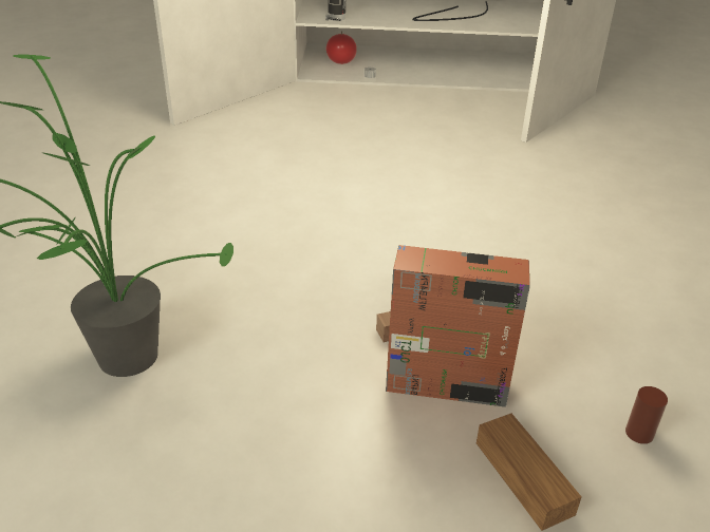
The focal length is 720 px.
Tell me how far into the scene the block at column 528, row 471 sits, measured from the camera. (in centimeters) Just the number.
83.9
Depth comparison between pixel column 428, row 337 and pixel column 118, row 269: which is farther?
pixel column 118, row 269
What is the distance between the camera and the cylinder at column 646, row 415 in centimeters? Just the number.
89.2
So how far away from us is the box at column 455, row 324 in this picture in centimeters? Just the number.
90.2
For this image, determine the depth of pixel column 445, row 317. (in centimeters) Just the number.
89.8
